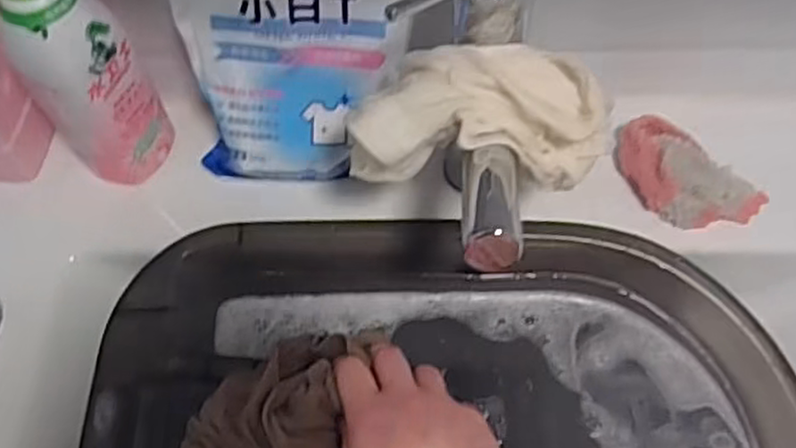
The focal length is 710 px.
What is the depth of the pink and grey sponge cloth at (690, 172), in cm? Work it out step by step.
Opposite edges: (620, 126), (746, 223)
Physical size ≈ 11.7 cm
Size in pixels = √((746 - 620)² + (223 - 126)²) = 159 px
Depth = focal length × physical size / size in pixels = 710 × 11.7 / 159 = 52.2 cm
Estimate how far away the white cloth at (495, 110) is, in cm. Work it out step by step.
Opposite edges: (348, 118), (608, 131)
Physical size ≈ 15.0 cm
Size in pixels = √((608 - 348)² + (131 - 118)²) = 260 px
Depth = focal length × physical size / size in pixels = 710 × 15.0 / 260 = 41.0 cm
